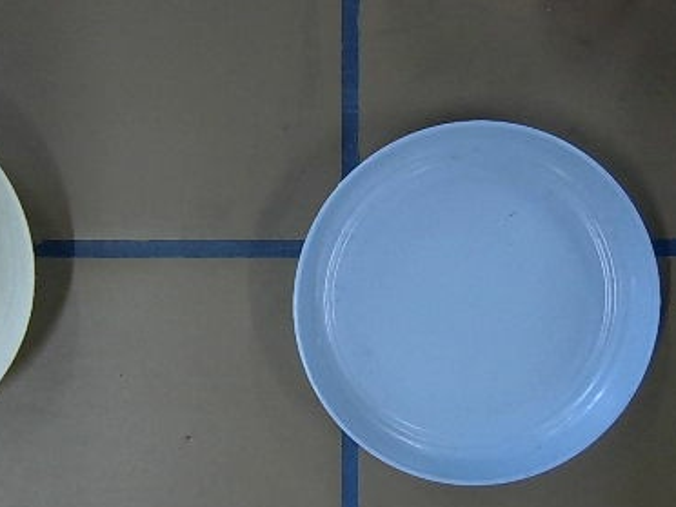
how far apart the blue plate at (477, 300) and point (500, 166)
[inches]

3.1 inches.

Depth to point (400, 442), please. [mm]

485 millimetres.

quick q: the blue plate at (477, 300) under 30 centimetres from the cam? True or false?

False.

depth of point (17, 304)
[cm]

46.3 centimetres.

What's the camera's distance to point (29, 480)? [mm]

490 millimetres.

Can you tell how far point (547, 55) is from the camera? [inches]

19.0 inches.

